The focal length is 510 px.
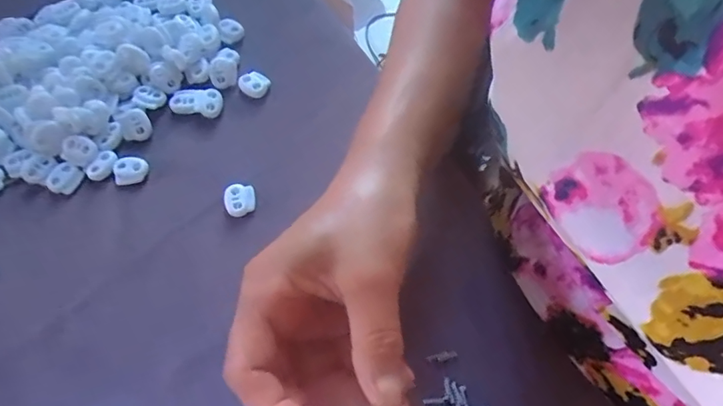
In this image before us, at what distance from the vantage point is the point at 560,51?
184 mm

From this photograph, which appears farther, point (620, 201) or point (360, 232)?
point (360, 232)

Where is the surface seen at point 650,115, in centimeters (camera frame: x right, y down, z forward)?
(9.9, -3.0, 17.4)

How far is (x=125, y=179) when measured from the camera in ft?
1.100

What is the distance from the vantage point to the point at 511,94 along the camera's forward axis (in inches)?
7.96

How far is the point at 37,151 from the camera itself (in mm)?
337

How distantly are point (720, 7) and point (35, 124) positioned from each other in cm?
37.9

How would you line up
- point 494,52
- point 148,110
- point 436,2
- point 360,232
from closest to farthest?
1. point 494,52
2. point 360,232
3. point 436,2
4. point 148,110

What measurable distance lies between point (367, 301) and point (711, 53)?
0.148m

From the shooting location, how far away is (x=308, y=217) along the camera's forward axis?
9.58 inches

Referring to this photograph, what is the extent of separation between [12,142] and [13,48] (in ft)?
0.240

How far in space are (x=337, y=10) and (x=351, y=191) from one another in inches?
30.82

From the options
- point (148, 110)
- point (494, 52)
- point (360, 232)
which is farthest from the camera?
point (148, 110)

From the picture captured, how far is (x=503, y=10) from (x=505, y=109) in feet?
0.128

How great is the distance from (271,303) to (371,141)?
3.89 inches

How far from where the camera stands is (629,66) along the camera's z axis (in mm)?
176

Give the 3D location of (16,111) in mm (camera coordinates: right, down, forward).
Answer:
(-237, -63, 347)

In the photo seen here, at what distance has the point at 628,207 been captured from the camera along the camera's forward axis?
0.181m

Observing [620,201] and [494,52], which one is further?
[494,52]

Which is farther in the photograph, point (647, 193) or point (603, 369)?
point (603, 369)

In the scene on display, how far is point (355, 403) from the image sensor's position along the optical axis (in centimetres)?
24.3

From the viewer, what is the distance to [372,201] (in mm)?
240

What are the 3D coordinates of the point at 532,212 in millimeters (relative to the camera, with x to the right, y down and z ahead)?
(96, 5, 284)
